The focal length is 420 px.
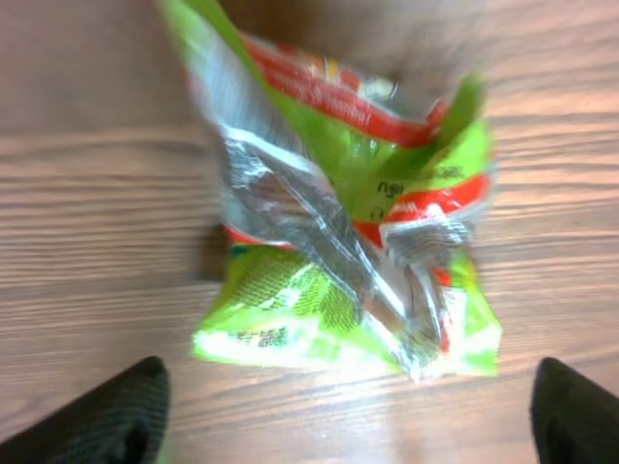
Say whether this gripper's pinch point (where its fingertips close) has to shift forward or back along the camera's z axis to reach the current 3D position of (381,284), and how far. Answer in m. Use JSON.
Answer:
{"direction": "forward", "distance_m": 0.040}

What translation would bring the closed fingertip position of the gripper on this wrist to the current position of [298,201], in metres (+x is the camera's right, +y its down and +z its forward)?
(-0.010, -0.043, 0.035)

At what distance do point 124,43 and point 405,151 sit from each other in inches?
4.01

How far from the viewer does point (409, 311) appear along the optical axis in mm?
138

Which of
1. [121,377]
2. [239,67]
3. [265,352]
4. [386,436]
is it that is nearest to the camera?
[121,377]

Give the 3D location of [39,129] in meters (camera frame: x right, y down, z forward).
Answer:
(-0.102, -0.039, 0.166)

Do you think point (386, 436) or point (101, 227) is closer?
point (101, 227)

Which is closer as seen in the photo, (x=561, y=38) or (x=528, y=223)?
(x=561, y=38)

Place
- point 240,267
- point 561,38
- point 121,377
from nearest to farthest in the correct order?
point 121,377
point 561,38
point 240,267

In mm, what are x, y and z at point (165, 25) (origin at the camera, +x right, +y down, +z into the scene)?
(-47, -69, 142)

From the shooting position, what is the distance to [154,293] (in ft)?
0.718

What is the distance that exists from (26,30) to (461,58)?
147 mm

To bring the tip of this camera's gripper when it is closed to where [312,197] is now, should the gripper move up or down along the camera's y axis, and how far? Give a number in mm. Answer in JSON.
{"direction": "up", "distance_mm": 44}

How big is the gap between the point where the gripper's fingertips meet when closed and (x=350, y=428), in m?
0.234

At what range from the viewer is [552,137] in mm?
161

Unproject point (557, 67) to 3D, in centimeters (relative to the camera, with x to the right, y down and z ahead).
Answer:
(9.0, -6.0, 14.5)

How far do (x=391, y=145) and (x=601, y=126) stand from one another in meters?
0.092

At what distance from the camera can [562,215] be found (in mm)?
184

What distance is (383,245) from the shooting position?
0.133 metres

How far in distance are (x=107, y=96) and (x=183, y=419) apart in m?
0.224

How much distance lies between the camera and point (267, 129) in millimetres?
117

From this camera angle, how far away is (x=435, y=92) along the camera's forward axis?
0.499 ft

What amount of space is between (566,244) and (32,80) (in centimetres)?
23.4

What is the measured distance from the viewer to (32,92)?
0.518 ft

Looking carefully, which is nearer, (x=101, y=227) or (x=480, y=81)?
(x=480, y=81)

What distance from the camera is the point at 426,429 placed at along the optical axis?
302mm
